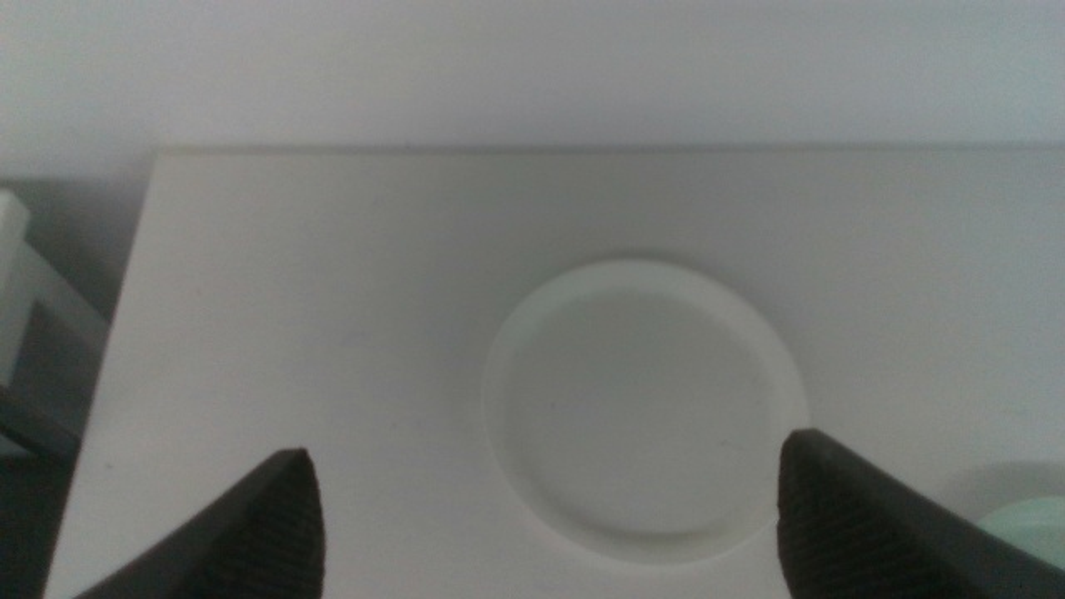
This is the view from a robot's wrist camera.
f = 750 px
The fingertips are 29.4 centimeters off the tabletop.
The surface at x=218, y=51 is 8.4 centimeters above the tabletop.
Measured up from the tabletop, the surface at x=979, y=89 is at 5.3 centimeters.
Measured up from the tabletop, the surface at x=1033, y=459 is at 0.0 centimeters.
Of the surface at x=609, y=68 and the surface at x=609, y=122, the surface at x=609, y=122 is lower.
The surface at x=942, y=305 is 0.0 centimeters above the tabletop.
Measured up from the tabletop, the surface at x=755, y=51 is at 8.4 centimeters.
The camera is 41.2 centimeters above the tabletop.
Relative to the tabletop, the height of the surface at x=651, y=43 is 8.9 centimeters.
